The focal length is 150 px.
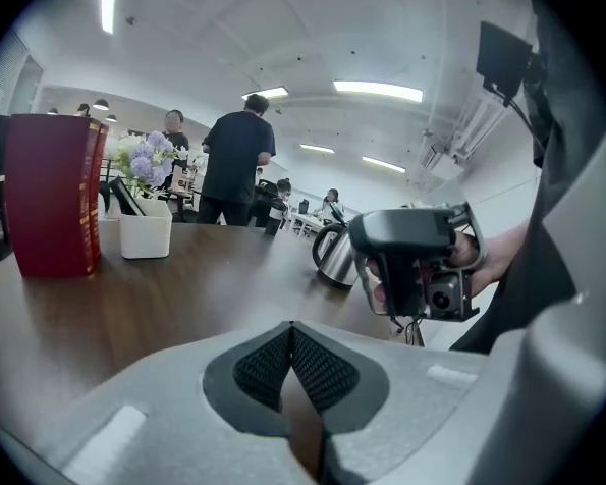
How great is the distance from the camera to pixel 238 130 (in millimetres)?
969

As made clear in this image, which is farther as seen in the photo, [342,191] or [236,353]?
[342,191]

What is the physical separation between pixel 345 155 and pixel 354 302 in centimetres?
560.2

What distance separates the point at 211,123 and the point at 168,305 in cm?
488.9

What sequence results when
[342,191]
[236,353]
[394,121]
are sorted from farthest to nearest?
[342,191] → [394,121] → [236,353]

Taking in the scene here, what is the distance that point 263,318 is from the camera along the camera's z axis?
10.87 inches

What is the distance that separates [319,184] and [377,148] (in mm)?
2215

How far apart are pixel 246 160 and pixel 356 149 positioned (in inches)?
175.97

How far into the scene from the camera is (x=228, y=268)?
39.1 centimetres

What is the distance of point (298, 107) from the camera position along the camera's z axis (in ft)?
10.717

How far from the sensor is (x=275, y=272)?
47.8 centimetres

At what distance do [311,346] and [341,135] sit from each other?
5094mm

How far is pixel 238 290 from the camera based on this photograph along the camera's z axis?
0.324 metres

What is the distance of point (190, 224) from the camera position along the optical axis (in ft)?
1.840

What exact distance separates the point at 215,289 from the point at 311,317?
0.224m

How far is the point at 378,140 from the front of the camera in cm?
342.9

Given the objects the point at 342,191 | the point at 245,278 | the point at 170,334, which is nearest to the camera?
the point at 170,334

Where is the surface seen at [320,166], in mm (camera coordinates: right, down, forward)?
(640, -2723, 5217)

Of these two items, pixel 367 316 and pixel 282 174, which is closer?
pixel 367 316

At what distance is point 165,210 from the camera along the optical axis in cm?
36.5

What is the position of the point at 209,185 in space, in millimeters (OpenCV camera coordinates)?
(-726, -450, 1046)

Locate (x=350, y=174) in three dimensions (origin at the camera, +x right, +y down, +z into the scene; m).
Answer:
(1.622, -2.278, 4.875)

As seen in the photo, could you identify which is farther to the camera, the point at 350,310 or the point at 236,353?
the point at 350,310
